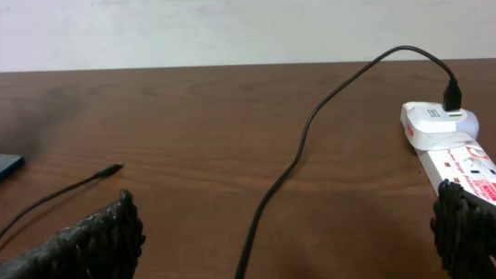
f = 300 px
Which direction, left or right, aligns the end effector with the white adapter seen at (441, 131)? -> Right
From the fingertips, how far forward (along the gripper axis) is the white adapter seen at (441, 131)? -> 0.203 meters
